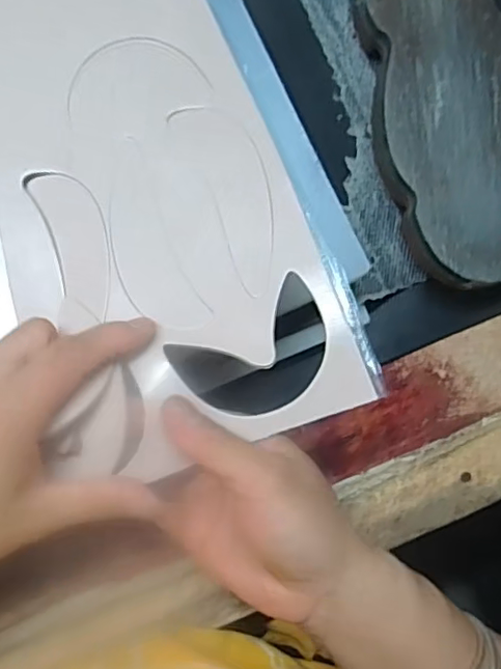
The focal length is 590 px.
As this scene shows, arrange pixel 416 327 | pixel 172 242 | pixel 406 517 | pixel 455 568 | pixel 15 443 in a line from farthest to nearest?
pixel 455 568, pixel 416 327, pixel 406 517, pixel 172 242, pixel 15 443

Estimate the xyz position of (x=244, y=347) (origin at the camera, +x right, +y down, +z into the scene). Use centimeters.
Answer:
(-0.3, 0.6, 24.5)

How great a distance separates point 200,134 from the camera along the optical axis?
28.7cm

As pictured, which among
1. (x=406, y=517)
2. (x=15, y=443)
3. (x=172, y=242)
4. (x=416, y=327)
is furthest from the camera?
(x=416, y=327)

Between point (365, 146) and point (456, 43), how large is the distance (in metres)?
0.07

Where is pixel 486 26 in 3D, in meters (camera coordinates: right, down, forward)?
(0.125, -0.163, 0.345)

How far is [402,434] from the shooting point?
340 mm

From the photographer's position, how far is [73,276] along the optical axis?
26.9 centimetres

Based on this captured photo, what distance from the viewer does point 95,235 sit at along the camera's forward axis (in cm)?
27.2

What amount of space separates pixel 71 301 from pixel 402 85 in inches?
8.18

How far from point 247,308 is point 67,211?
9.8 centimetres

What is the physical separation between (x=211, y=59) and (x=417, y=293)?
0.16 meters

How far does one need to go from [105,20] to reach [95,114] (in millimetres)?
47

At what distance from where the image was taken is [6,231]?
275 millimetres

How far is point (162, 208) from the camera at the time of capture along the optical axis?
278 millimetres

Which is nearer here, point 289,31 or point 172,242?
point 172,242

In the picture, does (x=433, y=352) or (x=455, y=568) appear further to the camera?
(x=455, y=568)

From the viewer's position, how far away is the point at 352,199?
0.34 metres

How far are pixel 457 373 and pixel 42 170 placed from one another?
24.8 centimetres

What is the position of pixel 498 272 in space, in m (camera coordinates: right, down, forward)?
(0.128, -0.031, 0.325)

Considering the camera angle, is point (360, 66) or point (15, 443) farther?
point (360, 66)

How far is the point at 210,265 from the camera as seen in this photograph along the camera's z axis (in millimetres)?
267

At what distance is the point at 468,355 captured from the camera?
351 mm
